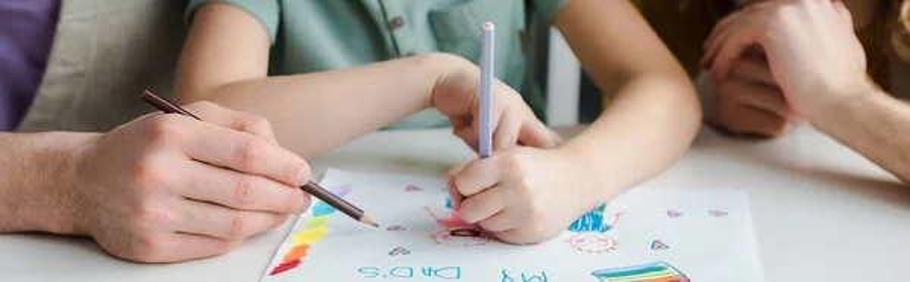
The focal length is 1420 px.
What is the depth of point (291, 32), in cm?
137.0
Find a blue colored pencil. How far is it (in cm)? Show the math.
Pixel: (487, 88)
Endpoints: (486, 156), (487, 21)
Span in pixels = √((487 - 486)² + (156 - 21)²) = 135 px
Physical span ≈ 9.2 cm
Distance from the camera = focal length × physical span / span in pixels = 1420 × 9.2 / 135 = 96.8 cm
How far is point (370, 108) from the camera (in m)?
1.191
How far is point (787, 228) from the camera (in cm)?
109.3
